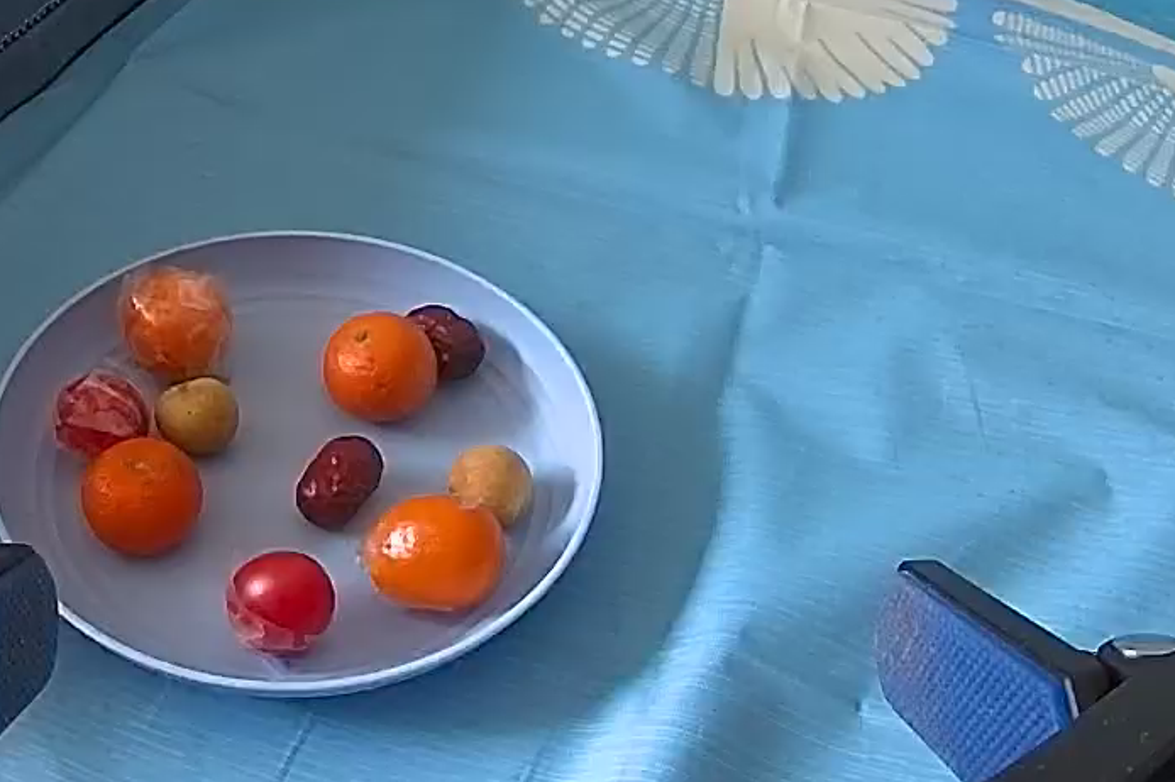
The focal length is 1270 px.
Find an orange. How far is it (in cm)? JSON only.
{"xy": [380, 364], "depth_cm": 42.0}
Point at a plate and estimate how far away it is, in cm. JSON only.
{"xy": [295, 288], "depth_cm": 46.7}
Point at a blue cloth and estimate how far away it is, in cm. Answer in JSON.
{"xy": [860, 334], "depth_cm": 48.5}
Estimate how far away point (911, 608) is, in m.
0.124
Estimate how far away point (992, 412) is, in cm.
45.5
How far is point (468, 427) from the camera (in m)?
0.426
